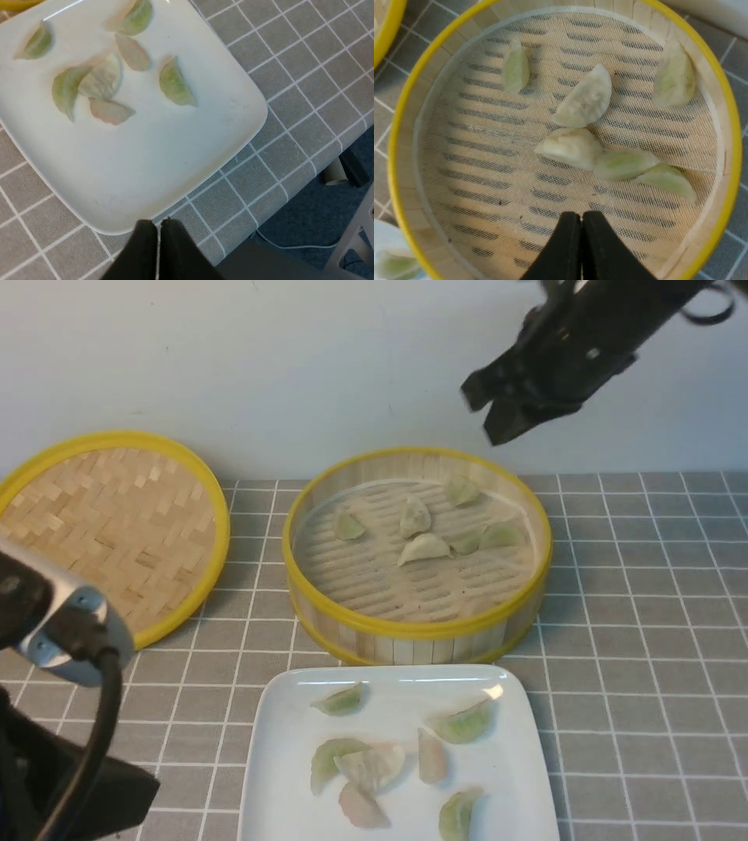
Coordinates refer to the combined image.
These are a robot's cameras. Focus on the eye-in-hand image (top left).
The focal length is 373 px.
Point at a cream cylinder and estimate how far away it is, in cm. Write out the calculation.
Position in the image: (335, 175)
Edge pixels: (323, 176), (343, 168)
Size in pixels = √((343 − 323)² + (176 − 168)²) = 22 px
Physical size ≈ 7.7 cm
Depth = focal length × physical size / size in pixels = 373 × 7.7 / 22 = 130.5 cm
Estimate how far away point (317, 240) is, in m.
1.286
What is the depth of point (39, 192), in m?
0.344
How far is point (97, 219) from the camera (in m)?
0.333
